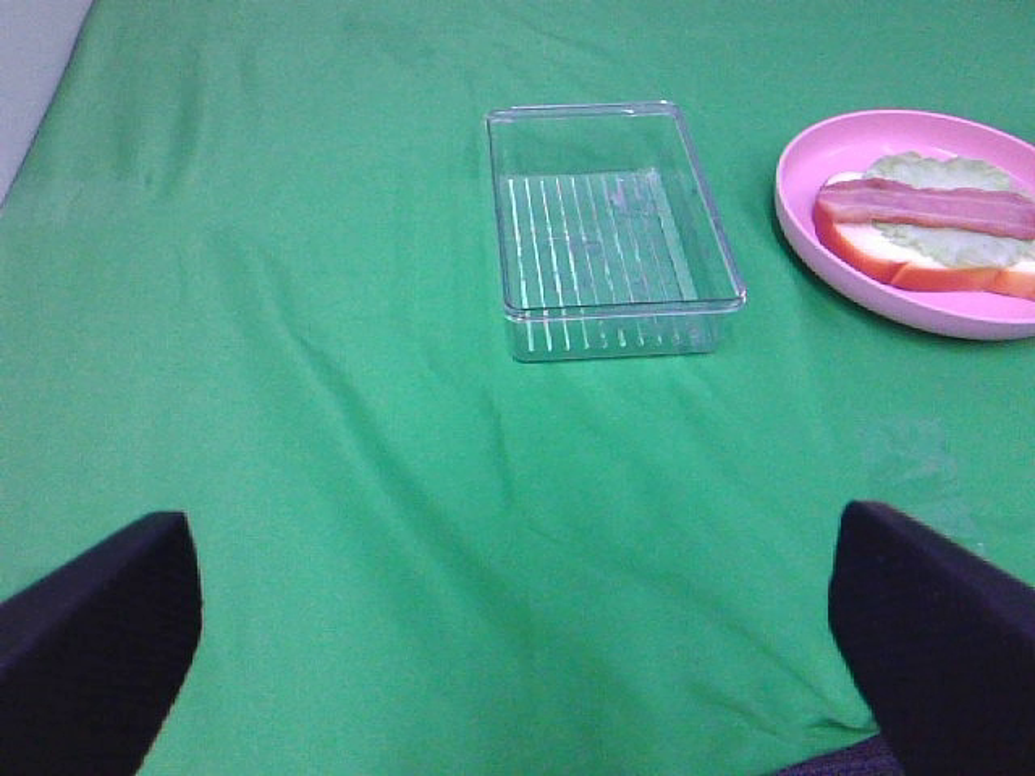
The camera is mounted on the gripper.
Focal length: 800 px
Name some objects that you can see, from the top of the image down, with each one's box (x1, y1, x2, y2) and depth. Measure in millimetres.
- clear plastic container: [487, 102, 746, 361], 534 mm
- pink plate: [775, 110, 1035, 340], 582 mm
- lettuce leaf: [864, 152, 1035, 268], 491 mm
- bacon strip: [815, 178, 1035, 239], 510 mm
- bread slice: [813, 207, 1035, 301], 498 mm

